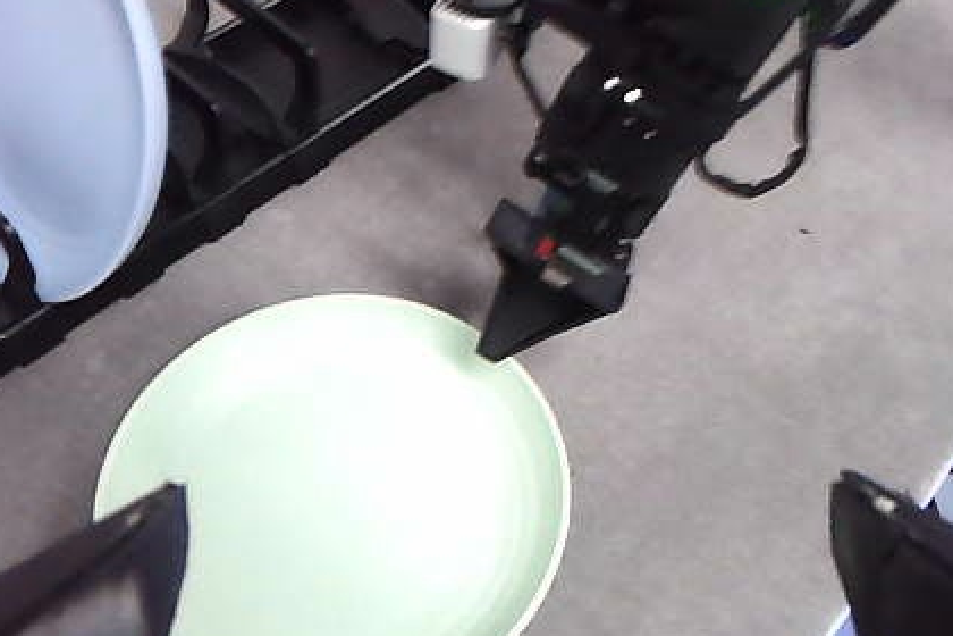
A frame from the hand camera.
So in this frame, is the green plate at pixel 375,473 off to the right or the left of the gripper?
[A] left
[B] right

A

The gripper stays where it is. In which sideways direction in the picture should the rack at pixel 309,69 be moved to line up with it?
[A] left
[B] right

B

Pick up or down. In the frame, which way is the green plate at pixel 375,473 from the rack at pixel 309,69?
[A] down
[B] up

A

